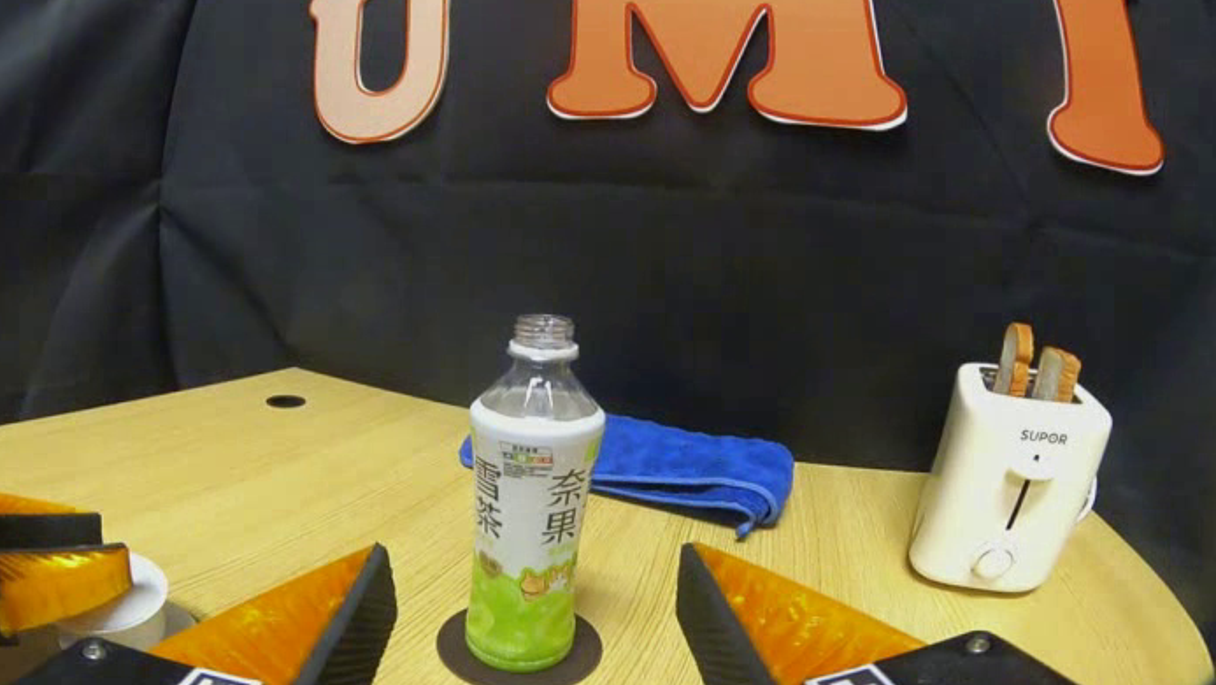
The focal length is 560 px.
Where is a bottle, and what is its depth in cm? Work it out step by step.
Location: (534, 492)
Edge pixels: (474, 493), (587, 495)
Apparent size = √((587 − 474)² + (495 − 493)²) = 113 px
Real size ≈ 4.5 cm
Depth = focal length × real size ÷ apparent size = 560 × 4.5 ÷ 113 = 22.3 cm
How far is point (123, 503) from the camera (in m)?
0.35
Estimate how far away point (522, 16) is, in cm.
53.1
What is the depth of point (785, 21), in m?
0.40
